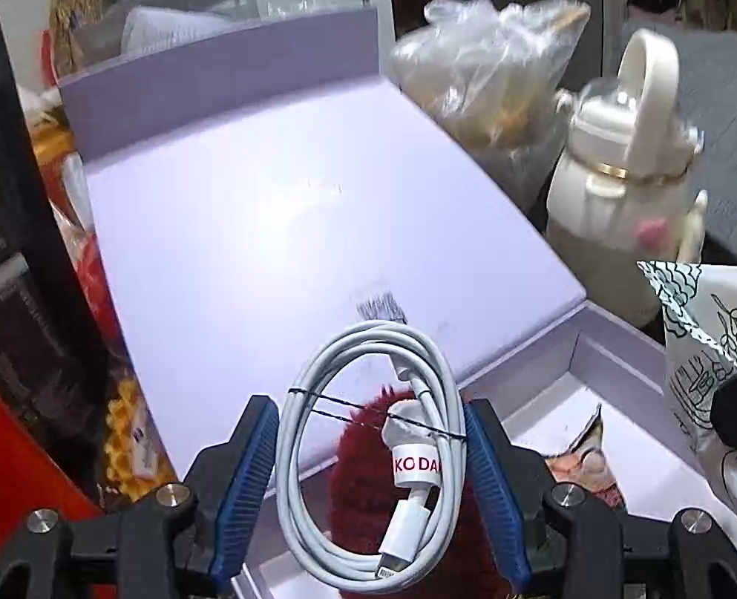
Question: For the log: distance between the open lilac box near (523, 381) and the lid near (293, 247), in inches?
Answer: About 5.4 inches.

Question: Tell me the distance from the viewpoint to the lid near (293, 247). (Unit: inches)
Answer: About 8.7 inches.

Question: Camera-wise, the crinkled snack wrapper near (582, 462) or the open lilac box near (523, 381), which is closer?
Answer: The crinkled snack wrapper.

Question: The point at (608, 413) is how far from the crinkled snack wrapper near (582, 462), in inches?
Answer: About 3.4 inches.

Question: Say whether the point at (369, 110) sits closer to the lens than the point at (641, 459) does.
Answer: No.

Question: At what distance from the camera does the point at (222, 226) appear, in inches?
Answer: About 8.7 inches.

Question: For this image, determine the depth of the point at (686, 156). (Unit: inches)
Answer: About 8.2 inches.

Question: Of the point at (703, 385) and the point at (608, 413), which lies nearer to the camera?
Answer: The point at (703, 385).

